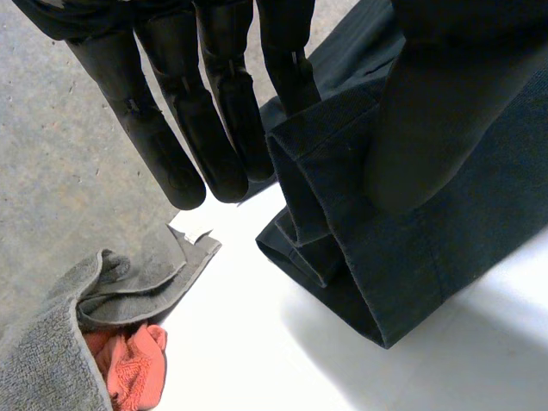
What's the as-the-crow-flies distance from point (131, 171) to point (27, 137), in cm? Roughly 15.8 cm in a straight line.
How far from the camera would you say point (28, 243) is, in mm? The camera is 567 mm from point (28, 243).
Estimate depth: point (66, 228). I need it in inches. The depth is 23.1 in.
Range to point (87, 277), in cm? I'd estimate 37.3 cm.
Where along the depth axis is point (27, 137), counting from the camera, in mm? The camera is 517 mm from point (27, 137).
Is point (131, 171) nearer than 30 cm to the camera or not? no
